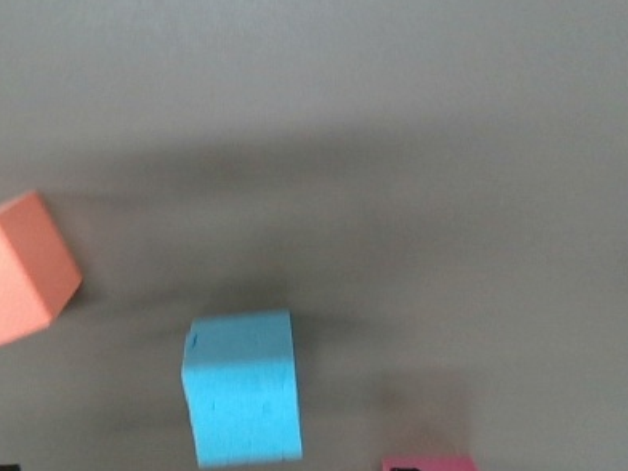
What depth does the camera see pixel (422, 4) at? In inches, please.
13.0 in
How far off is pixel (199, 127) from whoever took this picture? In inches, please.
13.2 in
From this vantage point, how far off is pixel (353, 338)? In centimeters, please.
38.4 cm
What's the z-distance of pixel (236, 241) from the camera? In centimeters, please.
35.8 cm
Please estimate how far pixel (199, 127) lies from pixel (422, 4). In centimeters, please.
13.2 cm
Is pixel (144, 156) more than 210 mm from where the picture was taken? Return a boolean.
true
